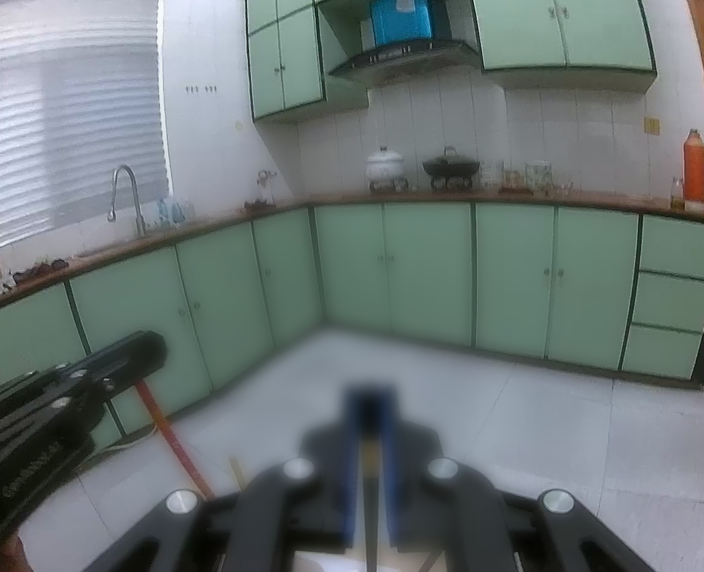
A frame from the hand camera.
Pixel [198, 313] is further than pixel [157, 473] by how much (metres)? 0.39 meters.
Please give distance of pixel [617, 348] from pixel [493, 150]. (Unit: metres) 1.22 meters.
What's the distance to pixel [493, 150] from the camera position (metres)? 1.86 meters.
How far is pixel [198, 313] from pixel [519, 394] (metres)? 1.40 meters.
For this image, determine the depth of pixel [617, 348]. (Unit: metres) 1.29 meters.
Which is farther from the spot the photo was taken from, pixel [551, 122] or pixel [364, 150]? Pixel [364, 150].
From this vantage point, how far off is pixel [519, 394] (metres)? 1.40 meters.
